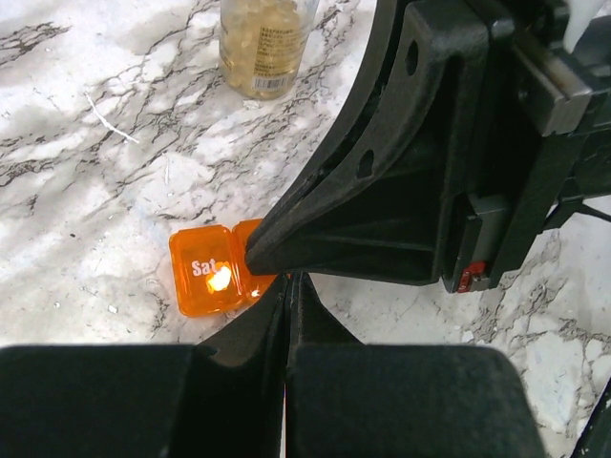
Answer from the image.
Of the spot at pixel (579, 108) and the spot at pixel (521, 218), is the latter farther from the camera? Yes
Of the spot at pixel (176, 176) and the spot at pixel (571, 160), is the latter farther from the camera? No
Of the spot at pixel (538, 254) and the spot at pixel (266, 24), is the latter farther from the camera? No
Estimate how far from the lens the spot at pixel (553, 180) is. The camera is 4 in from the spot at pixel (553, 180).
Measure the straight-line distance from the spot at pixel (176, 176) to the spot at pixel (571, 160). Around 7 in, point to point.
